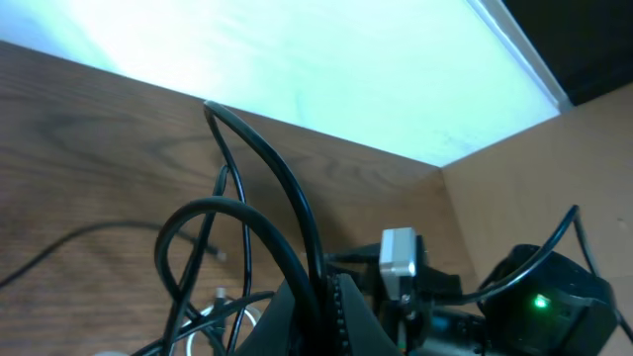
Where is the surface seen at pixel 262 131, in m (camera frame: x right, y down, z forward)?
(-0.100, -0.085, 0.575)

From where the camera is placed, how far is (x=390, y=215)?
755 millimetres

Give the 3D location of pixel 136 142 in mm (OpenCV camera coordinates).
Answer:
(-234, -46, 412)

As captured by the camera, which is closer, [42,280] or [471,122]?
[42,280]

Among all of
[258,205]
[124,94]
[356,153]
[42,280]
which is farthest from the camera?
[356,153]

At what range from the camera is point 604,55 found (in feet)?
2.363

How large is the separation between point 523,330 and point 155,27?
1.532 ft

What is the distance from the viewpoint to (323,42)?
0.446 m

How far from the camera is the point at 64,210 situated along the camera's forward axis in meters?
0.333

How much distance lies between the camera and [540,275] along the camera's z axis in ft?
0.748

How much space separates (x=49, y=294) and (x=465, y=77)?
0.674 meters

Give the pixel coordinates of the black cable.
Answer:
[296,198]

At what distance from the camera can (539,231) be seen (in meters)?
0.844

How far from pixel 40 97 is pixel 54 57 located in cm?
6.1

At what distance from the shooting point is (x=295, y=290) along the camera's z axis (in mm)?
79

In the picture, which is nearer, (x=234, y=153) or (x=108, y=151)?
(x=108, y=151)

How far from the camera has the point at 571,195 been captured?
804 mm

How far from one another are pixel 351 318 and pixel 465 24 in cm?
51.8
